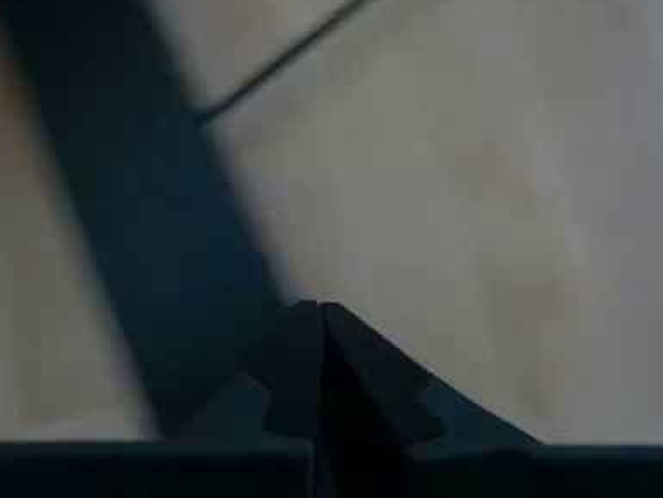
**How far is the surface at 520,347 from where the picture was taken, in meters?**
0.199

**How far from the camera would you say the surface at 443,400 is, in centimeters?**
7.0

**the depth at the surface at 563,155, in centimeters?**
21.3

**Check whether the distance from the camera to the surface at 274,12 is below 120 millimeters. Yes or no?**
no

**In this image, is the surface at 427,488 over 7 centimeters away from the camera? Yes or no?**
no

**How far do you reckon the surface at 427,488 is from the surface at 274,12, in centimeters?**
21.1

